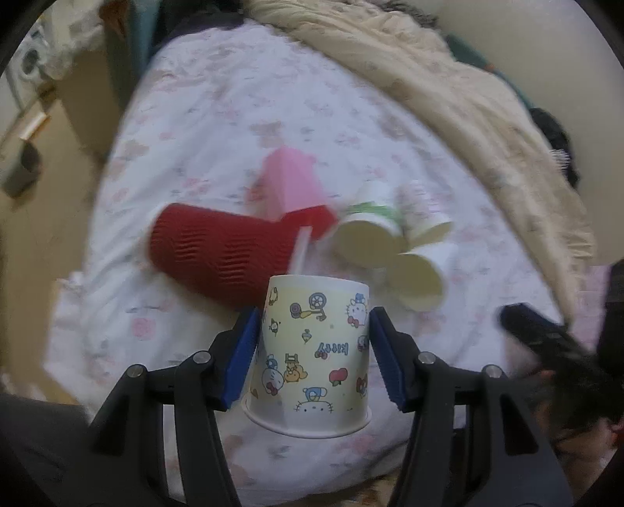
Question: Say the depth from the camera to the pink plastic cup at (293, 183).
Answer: Roughly 22 cm.

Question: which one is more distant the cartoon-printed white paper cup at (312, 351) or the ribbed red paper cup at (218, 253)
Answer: The ribbed red paper cup.

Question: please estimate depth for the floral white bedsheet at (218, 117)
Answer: Roughly 28 cm.

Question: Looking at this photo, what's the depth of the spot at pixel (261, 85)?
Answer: Roughly 34 cm.

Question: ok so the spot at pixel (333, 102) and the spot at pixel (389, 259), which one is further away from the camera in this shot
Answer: The spot at pixel (333, 102).

